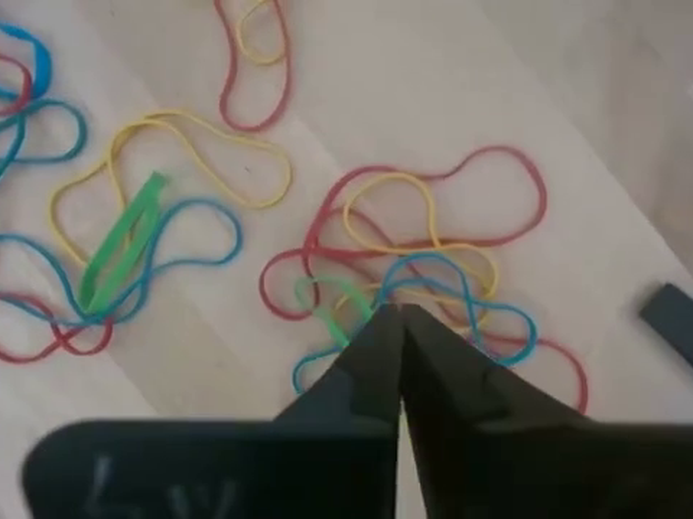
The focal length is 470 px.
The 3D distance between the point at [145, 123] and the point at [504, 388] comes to two hundred one millimetres.
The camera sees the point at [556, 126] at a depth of two hundred nine millimetres.
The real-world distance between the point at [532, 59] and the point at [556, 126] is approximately thirty-two millimetres.
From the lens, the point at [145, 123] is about two hundred twelve millimetres away.
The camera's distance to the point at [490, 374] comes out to seventy-three millimetres.
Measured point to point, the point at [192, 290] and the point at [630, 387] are two hundred seven millimetres apart.
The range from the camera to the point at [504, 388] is sixty-eight millimetres.
